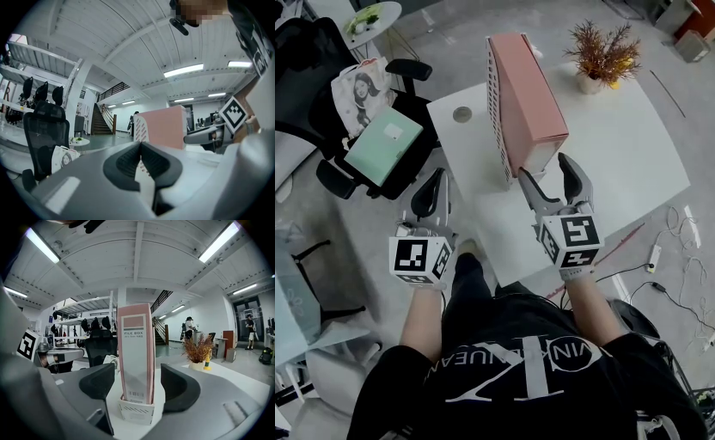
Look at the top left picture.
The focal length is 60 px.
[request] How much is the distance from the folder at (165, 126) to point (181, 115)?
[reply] They're about 0.07 metres apart.
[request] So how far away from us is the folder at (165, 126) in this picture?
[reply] 0.23 metres or so.
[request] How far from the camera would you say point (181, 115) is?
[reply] About 0.19 metres.
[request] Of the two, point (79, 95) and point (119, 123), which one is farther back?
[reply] It would be point (119, 123).
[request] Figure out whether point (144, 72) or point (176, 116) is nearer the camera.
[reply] Point (176, 116) sits closer.
